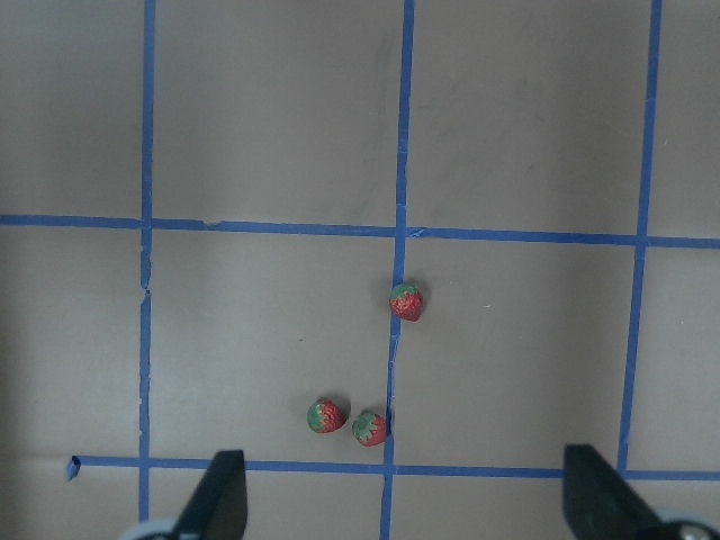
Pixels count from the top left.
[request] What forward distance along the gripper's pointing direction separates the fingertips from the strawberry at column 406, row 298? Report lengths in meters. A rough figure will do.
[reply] 0.32 meters
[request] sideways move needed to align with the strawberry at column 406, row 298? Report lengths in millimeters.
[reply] Right: 26 millimeters
